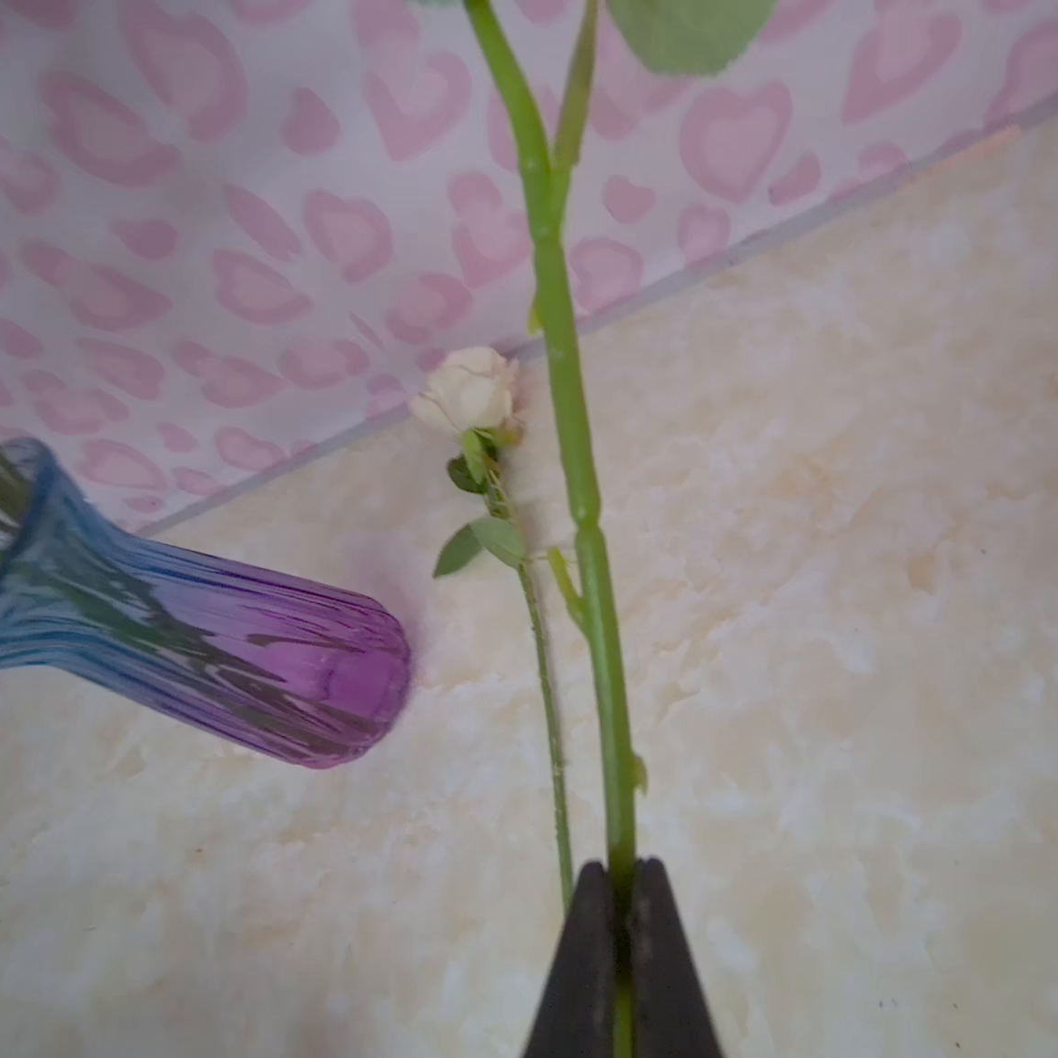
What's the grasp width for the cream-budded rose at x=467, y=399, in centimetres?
Around 6 cm across.
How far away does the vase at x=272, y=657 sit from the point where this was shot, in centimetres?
Its depth is about 33 cm.
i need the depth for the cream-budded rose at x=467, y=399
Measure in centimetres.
Looks like 42 cm.
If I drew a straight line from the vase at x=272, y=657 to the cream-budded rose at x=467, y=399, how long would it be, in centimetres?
Around 19 cm, point to point.
